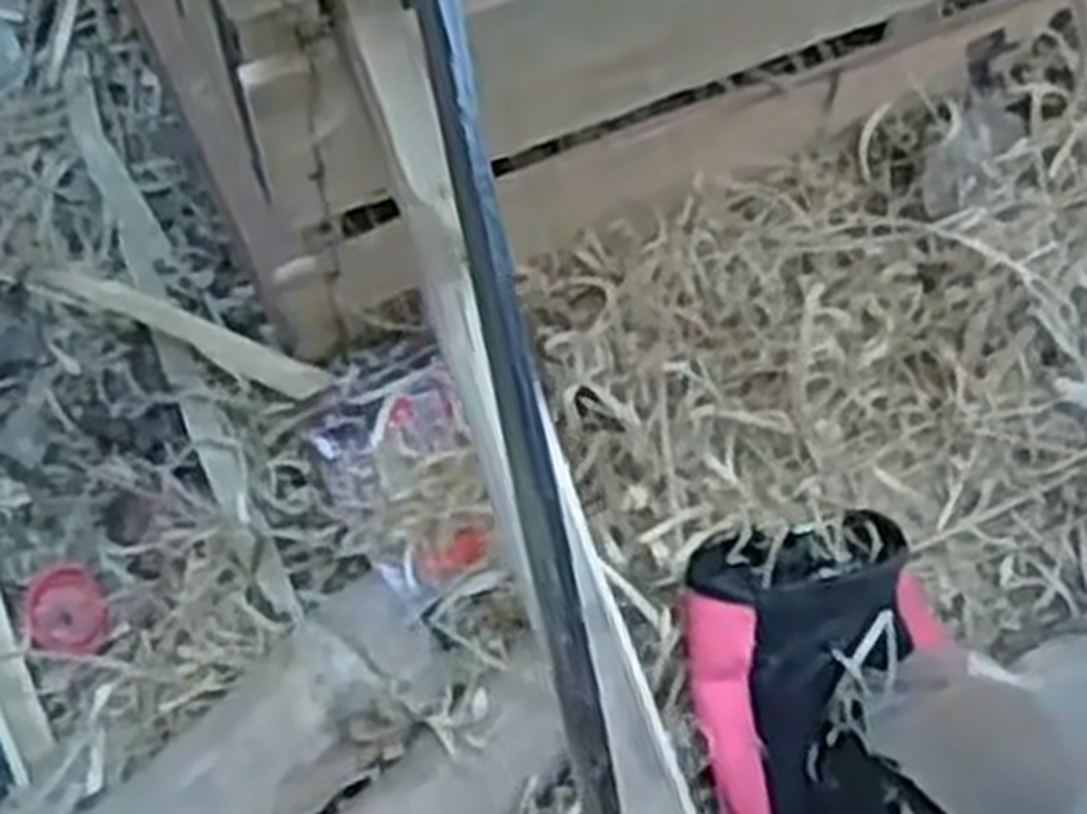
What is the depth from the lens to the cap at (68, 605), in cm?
64.3
